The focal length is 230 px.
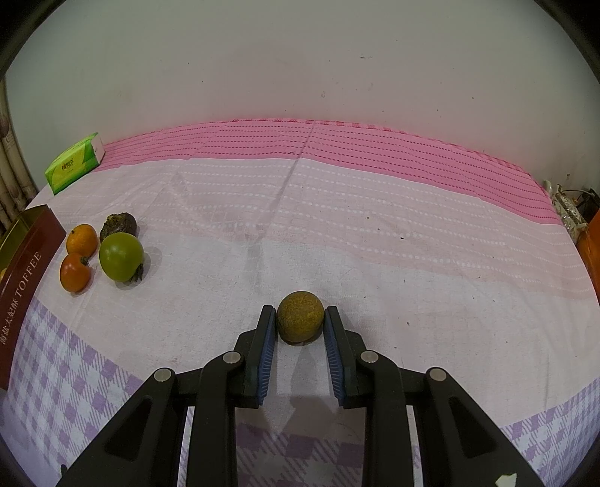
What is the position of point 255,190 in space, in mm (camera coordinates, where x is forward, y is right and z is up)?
(208, -41, 60)

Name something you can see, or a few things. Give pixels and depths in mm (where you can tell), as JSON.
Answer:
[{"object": "rough brown-green round fruit", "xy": [300, 317], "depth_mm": 110}, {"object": "green tomato", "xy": [121, 256], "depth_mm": 127}, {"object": "dark fruit", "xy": [118, 223], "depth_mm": 152}, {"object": "red tomato", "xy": [75, 272]}]

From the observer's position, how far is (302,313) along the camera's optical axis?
11.1 cm

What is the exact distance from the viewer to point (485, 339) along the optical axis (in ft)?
0.382

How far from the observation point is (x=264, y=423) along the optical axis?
0.290 feet

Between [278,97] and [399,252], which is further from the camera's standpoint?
[278,97]

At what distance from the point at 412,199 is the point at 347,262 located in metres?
0.113

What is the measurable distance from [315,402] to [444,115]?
16.76 inches

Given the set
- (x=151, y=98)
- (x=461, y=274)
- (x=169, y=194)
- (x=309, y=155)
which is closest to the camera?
(x=461, y=274)

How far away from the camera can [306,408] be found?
95 millimetres

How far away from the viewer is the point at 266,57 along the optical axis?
0.854 ft

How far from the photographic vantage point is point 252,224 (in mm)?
178

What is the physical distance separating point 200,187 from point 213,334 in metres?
0.158

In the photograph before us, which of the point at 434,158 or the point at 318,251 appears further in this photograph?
the point at 434,158

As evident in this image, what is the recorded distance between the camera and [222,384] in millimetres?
64

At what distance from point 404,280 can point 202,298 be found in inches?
5.31

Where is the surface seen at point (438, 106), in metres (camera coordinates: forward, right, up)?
(0.269, 0.230, 0.243)

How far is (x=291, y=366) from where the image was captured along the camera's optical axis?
0.110 metres
